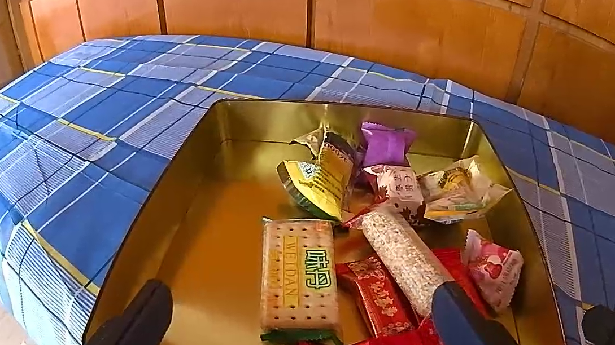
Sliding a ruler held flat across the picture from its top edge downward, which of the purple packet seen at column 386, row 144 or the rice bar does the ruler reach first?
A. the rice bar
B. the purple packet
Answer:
B.
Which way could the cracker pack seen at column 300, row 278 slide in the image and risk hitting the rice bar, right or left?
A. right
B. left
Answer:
A.
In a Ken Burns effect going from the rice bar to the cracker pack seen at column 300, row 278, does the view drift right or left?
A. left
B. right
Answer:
A.
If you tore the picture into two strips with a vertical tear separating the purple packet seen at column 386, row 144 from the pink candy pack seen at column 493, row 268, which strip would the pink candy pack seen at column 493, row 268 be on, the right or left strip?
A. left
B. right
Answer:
B.
